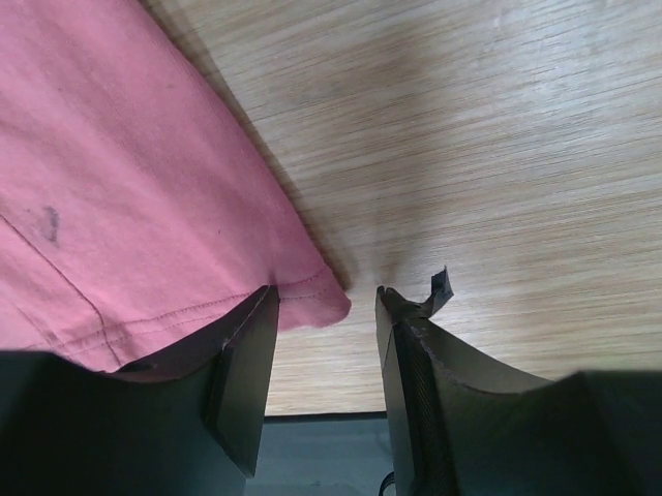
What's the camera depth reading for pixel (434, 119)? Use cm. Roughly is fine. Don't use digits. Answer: eleven centimetres
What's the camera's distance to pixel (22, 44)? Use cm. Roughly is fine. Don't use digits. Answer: twelve centimetres
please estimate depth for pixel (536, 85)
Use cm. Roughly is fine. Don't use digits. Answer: ten centimetres
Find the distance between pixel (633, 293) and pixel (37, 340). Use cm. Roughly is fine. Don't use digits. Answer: twenty-seven centimetres
